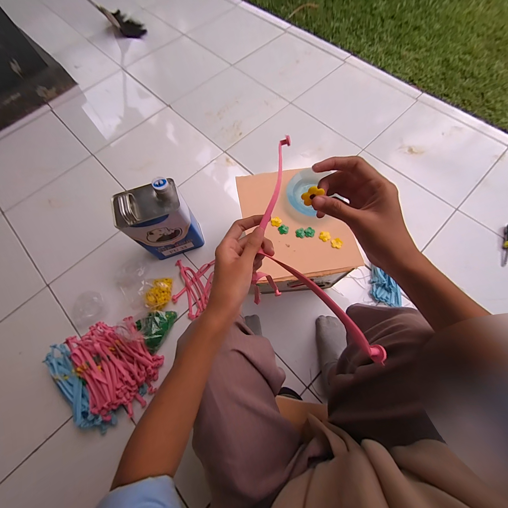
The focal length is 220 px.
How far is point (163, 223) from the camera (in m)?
0.607
